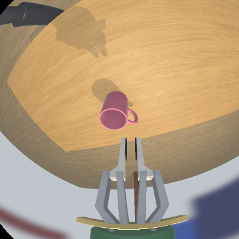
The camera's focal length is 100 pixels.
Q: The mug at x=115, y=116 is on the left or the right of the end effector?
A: Left
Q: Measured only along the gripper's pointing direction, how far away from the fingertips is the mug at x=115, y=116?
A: 14.7 cm
